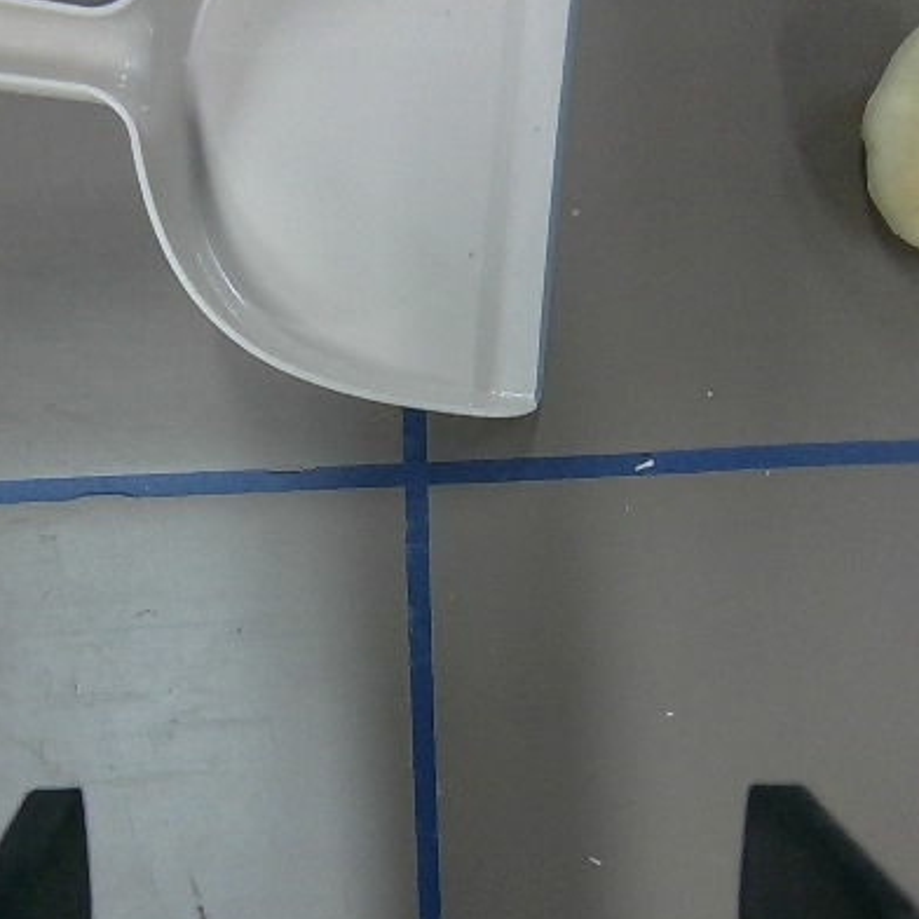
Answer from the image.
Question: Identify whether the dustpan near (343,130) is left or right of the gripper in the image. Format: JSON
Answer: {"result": "left"}

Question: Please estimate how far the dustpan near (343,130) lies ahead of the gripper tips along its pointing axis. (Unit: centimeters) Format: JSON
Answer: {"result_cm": 31.4}

